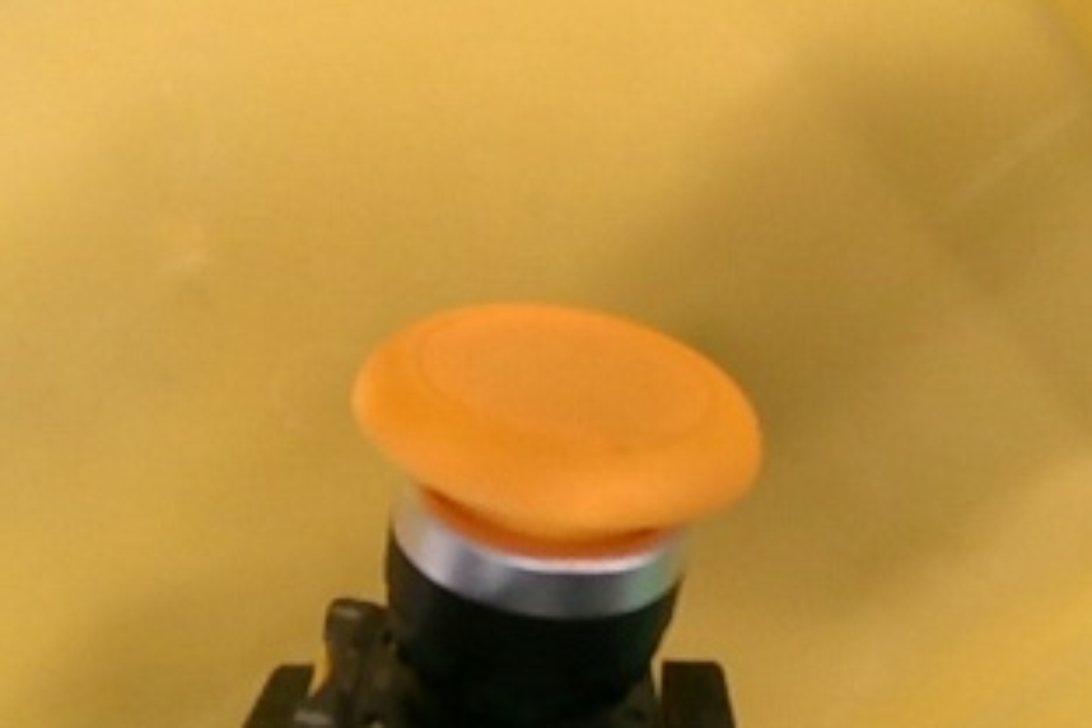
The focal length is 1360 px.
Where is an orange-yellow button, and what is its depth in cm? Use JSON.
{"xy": [572, 432], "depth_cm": 13.1}
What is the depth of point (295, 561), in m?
0.21
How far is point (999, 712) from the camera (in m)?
0.22
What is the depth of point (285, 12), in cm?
17.5
